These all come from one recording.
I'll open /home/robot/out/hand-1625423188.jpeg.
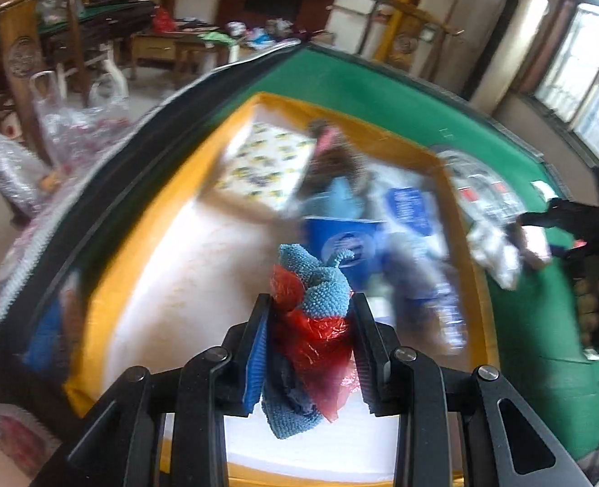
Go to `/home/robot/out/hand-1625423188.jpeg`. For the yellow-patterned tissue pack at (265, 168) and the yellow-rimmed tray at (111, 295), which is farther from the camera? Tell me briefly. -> The more distant is the yellow-patterned tissue pack.
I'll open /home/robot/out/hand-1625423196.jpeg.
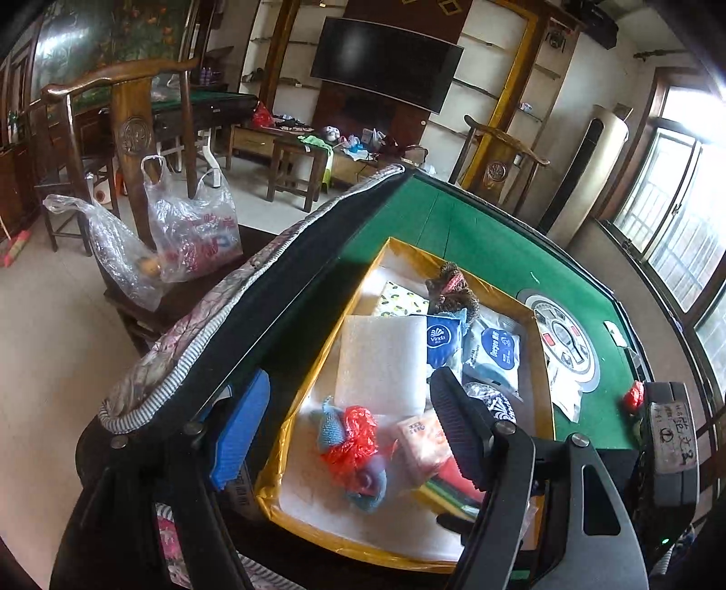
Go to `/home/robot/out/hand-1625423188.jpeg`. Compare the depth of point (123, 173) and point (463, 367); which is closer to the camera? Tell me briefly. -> The closer one is point (463, 367).
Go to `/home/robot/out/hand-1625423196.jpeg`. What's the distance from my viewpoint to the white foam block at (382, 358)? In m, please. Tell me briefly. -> 0.200 m or so.
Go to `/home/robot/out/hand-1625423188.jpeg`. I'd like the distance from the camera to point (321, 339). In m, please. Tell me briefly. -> 0.096 m.
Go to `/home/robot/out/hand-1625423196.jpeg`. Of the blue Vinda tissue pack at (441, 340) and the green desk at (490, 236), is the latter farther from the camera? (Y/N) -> Y.
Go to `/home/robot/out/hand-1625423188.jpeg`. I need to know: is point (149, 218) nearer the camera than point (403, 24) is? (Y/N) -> Y.
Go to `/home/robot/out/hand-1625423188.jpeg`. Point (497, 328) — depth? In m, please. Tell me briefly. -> Roughly 0.198 m.
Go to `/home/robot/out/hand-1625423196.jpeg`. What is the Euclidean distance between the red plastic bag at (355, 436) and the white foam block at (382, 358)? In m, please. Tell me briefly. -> Somewhere around 0.065 m.
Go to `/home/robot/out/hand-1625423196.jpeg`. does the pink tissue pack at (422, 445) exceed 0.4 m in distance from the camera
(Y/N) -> N.
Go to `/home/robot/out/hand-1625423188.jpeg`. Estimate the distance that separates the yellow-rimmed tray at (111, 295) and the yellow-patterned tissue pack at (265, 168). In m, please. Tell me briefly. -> Estimated: 0.135 m.
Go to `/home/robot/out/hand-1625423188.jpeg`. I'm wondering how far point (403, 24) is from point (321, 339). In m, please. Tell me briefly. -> Roughly 1.270 m in a straight line.
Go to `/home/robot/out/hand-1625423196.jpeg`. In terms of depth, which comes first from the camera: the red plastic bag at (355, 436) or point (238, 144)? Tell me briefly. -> I'd say the red plastic bag at (355, 436).
